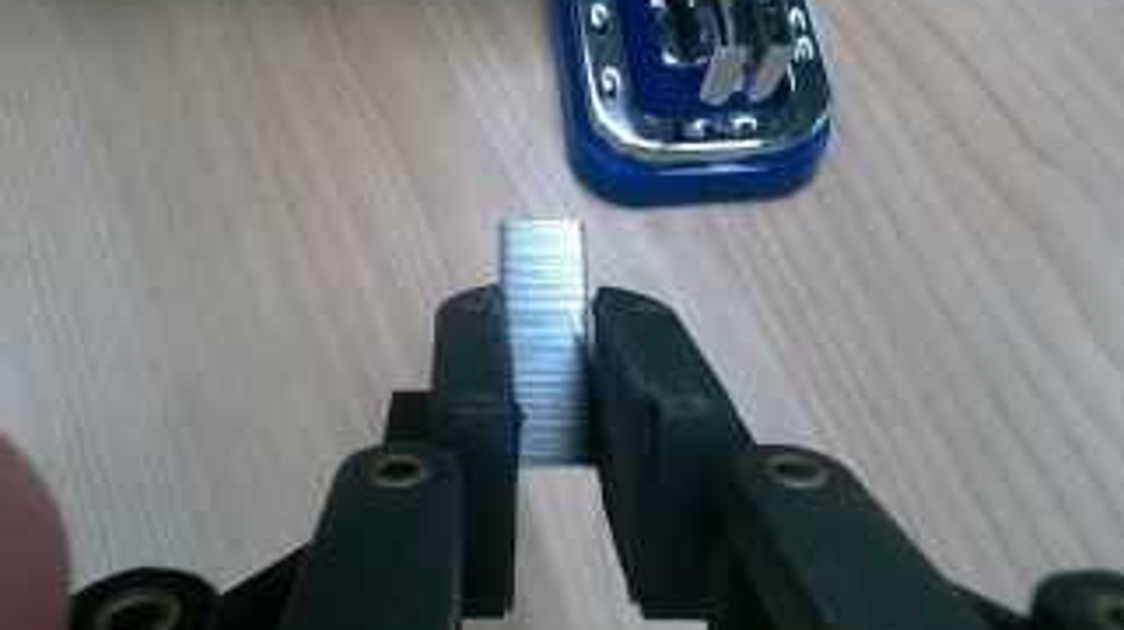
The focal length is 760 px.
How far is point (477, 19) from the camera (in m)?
0.19
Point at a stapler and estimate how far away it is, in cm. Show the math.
Pixel: (684, 22)
Opposite edges: (562, 66), (805, 0)
Span in the image = √((805 − 562)² + (66 − 0)²) = 252 px
Actual span ≈ 5.5 cm
Depth = focal length × actual span / span in the image = 760 × 5.5 / 252 = 16.6 cm
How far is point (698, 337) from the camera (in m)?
0.16
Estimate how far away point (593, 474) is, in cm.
15.0
